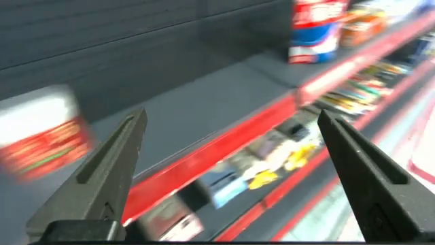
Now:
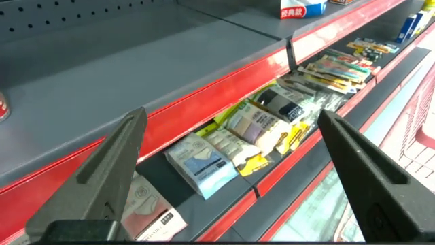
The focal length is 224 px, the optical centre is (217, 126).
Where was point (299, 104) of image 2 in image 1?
[305, 126]
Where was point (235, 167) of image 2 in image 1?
[245, 180]
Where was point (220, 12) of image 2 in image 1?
[241, 52]
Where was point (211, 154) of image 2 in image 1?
[225, 168]
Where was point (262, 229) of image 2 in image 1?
[268, 236]
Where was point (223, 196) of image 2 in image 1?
[234, 206]
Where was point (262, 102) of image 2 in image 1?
hidden
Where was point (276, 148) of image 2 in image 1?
[284, 165]
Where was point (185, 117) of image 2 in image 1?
[214, 155]
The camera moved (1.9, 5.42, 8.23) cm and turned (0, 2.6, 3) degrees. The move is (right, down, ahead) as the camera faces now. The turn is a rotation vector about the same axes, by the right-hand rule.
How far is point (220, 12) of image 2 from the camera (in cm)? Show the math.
In image 1: (241, 52)
Lens distortion: small
With the camera's turn undone = (241, 52) rotated by (0, -2.6, -3) degrees = (227, 51)
Shift in y = 51 − 12 = 39 px
Pixels from centre = 51 − 126 = -75 px
Depth = (focal length × move down − pixels from centre × move ahead) / shift = (224 × 5.42 − (-75) × 8.23) / 39 = (1214.08 − (-617.25)) / 39 = 1831.33 / 39 = 47.0 cm
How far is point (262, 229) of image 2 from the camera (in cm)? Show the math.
In image 1: (268, 236)
Lens distortion: small
With the camera's turn undone = (268, 236) rotated by (0, -2.6, -3) degrees = (263, 232)
Shift in y = 232 − 229 = 3 px, too small to triangulate
Depth by eye ≈ 93.8 cm
